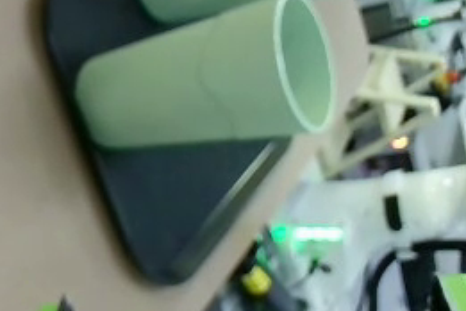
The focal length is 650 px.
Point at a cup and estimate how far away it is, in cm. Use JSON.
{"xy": [249, 72], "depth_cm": 36.6}
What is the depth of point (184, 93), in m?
0.391
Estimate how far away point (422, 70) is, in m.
2.253
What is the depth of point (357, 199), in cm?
98.2
